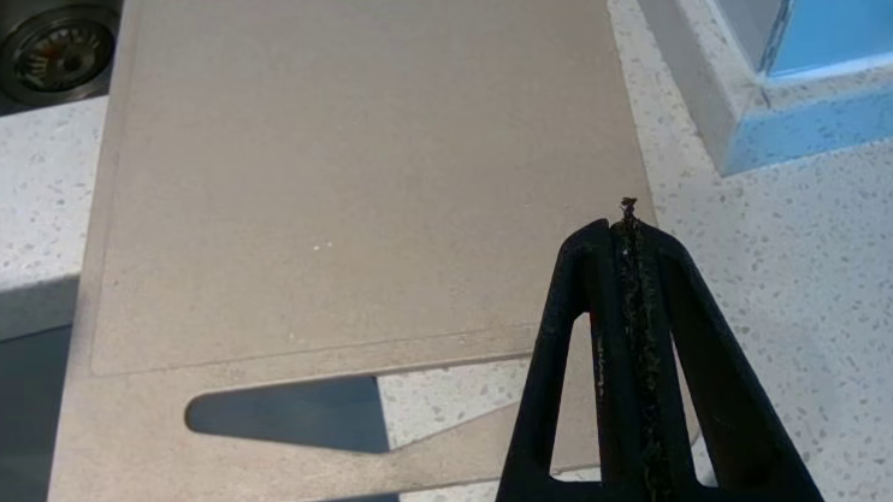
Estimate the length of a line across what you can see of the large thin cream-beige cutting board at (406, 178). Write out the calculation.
Physical size ≈ 24.9 cm
Endpoints: (94, 205), (640, 159)
Apparent size = √((640 − 94)² + (205 − 159)²) = 548 px
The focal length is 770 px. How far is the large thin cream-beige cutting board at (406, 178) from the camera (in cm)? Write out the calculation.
Depth = focal length × physical size ÷ apparent size = 770 × 24.9 ÷ 548 = 35.0 cm
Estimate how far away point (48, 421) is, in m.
0.458
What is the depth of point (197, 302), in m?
0.321
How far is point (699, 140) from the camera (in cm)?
35.4
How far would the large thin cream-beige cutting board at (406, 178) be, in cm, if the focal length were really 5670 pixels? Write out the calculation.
Depth = focal length × physical size ÷ apparent size = 5670 × 24.9 ÷ 548 = 257.6 cm
